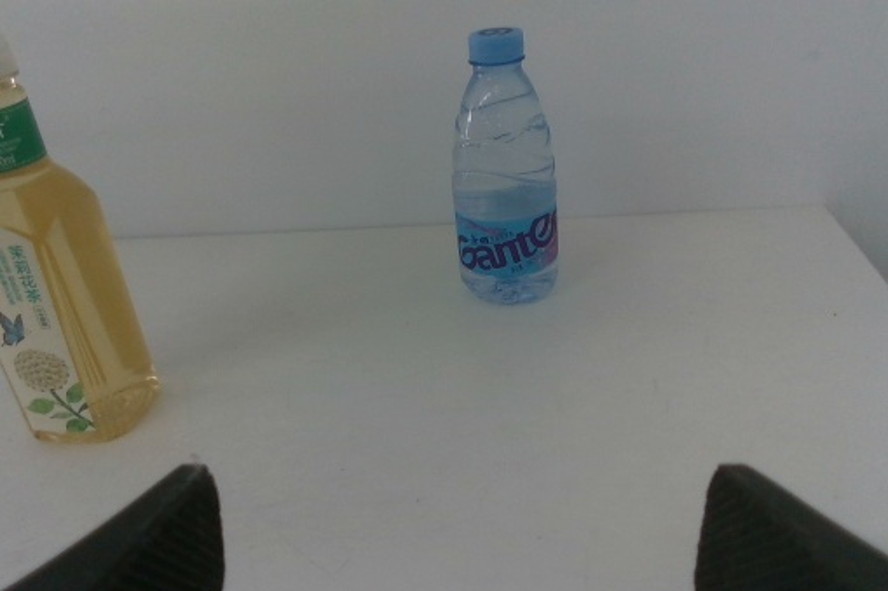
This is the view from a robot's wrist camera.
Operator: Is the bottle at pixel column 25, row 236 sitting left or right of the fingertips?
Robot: left
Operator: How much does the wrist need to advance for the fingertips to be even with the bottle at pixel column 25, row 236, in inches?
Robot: roughly 9.7 in
